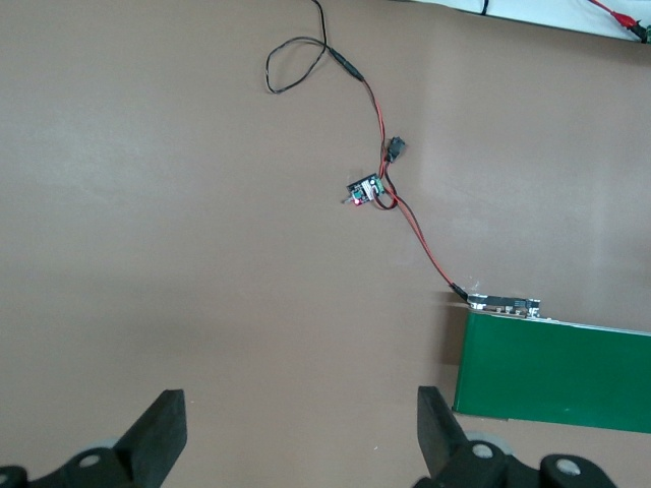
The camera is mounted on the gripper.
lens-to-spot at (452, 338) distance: 638 mm.
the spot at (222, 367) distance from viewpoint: 625 mm.
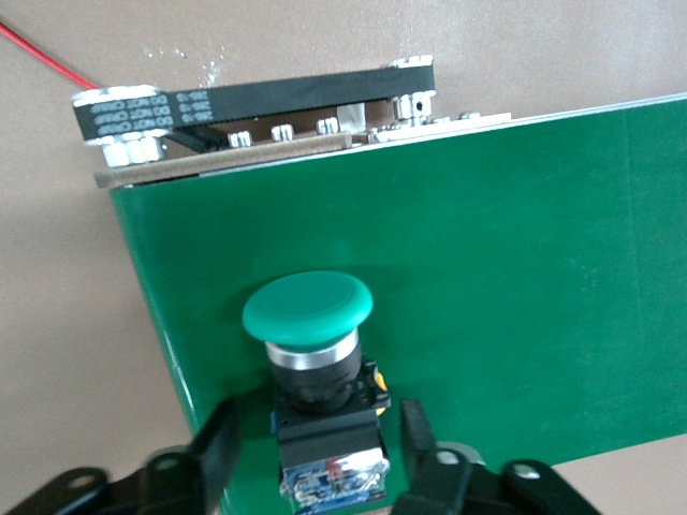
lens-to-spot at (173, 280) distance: 139 mm.
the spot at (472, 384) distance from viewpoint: 166 mm.
